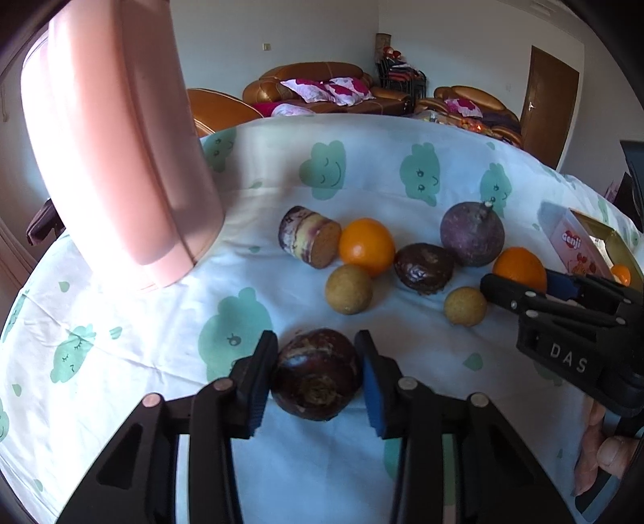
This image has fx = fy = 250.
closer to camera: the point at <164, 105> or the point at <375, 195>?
Comparing the point at <164, 105> with the point at <375, 195>, the nearer to the camera is the point at <164, 105>.
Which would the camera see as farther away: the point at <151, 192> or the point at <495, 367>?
Checking the point at <151, 192> against the point at <495, 367>, the farther from the camera turns out to be the point at <495, 367>.
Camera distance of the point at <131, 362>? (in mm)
The point at <131, 362> lies at roughly 115 mm from the camera.
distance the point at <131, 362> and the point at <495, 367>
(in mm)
The actual distance between the point at <131, 362> and the point at <495, 367> is close to 220 mm.
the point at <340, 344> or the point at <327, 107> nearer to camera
In the comparison between the point at <340, 344> and the point at <327, 107>, the closer to the camera is the point at <340, 344>.
